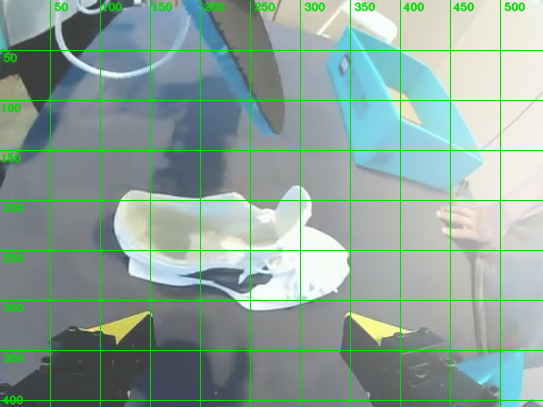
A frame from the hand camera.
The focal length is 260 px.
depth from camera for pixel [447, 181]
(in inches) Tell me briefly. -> Roughly 20.7 inches.
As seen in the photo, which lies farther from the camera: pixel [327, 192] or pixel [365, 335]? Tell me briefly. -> Pixel [327, 192] is deeper.
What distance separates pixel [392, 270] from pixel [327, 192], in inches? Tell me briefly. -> Roughly 6.9 inches in a straight line.
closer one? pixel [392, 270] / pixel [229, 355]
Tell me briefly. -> The nearer one is pixel [229, 355].
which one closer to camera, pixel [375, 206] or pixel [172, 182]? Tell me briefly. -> The closer one is pixel [172, 182].
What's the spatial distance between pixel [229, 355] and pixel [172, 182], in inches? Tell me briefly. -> Close to 9.9 inches.
